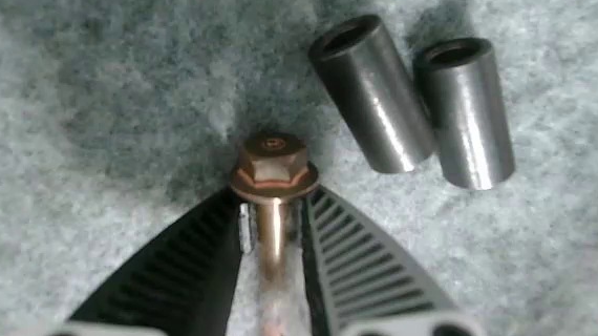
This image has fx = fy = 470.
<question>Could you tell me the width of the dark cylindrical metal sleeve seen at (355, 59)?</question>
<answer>~1.8 centimeters</answer>
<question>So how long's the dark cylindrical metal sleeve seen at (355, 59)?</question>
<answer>~3.7 centimeters</answer>
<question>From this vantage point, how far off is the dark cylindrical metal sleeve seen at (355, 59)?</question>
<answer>~10.1 centimeters</answer>
